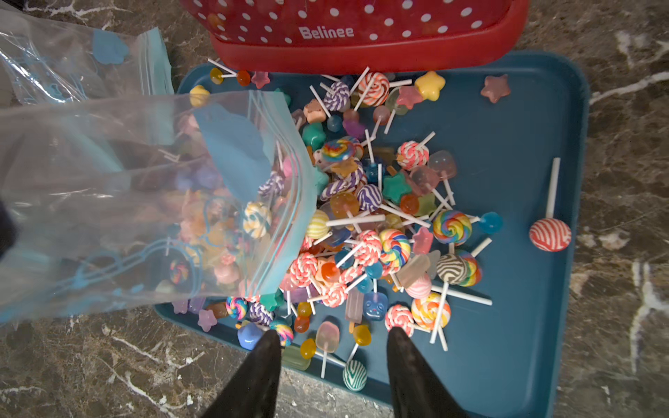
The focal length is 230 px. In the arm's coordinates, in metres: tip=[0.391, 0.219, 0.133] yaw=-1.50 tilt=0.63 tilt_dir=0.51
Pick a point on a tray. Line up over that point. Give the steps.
Tray: at (524, 126)
Going straight down, the gripper lands at: (370, 286)
Offset right in the image ~ 0.117 m
Offset up in the image ~ 0.118 m
Image right, in the arm's axes = (cos(yaw), sin(yaw)) = (cos(-1.50), sin(-1.50)) = (0.071, -0.997)
Image up, in the arm's axes = (-sin(yaw), cos(yaw)) = (0.997, 0.071)
Move = offset right * image right + offset up * image up = 0.117 * (0.071, -0.997) + 0.118 * (0.997, 0.071) = (0.126, -0.108) m
Goal = tip + move = (0.391, 0.219) + (0.126, -0.108) = (0.517, 0.111) m
Distance to move = sqrt(0.126**2 + (-0.108)**2) = 0.166 m
Lined up before the move (within 0.02 m)? 0.166 >= 0.02, so no
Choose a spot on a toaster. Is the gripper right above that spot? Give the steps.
Toaster: at (362, 22)
Going straight down, the gripper lands at: (370, 286)
Offset right in the image ~ 0.003 m
Offset up in the image ~ 0.178 m
Image right, in the arm's axes = (cos(yaw), sin(yaw)) = (cos(-1.50), sin(-1.50)) = (0.071, -0.997)
Image up, in the arm's axes = (-sin(yaw), cos(yaw)) = (0.997, 0.071)
Move = offset right * image right + offset up * image up = 0.003 * (0.071, -0.997) + 0.178 * (0.997, 0.071) = (0.178, 0.010) m
Goal = tip + move = (0.391, 0.219) + (0.178, 0.010) = (0.569, 0.229) m
Distance to move = sqrt(0.178**2 + 0.010**2) = 0.178 m
Lined up (within 0.02 m)? 0.178 >= 0.02, so no
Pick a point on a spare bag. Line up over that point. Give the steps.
Spare bag: at (72, 61)
Going straight down, the gripper lands at: (370, 286)
Offset right in the image ~ -0.276 m
Offset up in the image ~ 0.191 m
Image right, in the arm's axes = (cos(yaw), sin(yaw)) = (cos(-1.50), sin(-1.50)) = (0.071, -0.997)
Image up, in the arm's axes = (-sin(yaw), cos(yaw)) = (0.997, 0.071)
Move = offset right * image right + offset up * image up = -0.276 * (0.071, -0.997) + 0.191 * (0.997, 0.071) = (0.171, 0.289) m
Goal = tip + move = (0.391, 0.219) + (0.171, 0.289) = (0.562, 0.508) m
Distance to move = sqrt(0.171**2 + 0.289**2) = 0.336 m
Lined up before the move (within 0.02 m)? 0.336 >= 0.02, so no
